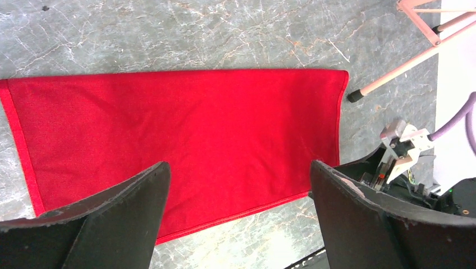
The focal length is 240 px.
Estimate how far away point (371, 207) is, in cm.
7.9
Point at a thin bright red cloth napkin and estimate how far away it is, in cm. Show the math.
Position in the image: (238, 125)
Endpoints: (21, 163), (338, 149)
Size in the image = √((338 − 21)² + (163 − 149)²) = 317 px
True size ≈ 47.9 cm
Distance = focal length × true size ÷ size in the image = 240 × 47.9 ÷ 317 = 36.3 cm
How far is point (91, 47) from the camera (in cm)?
27.1
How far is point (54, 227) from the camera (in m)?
0.058
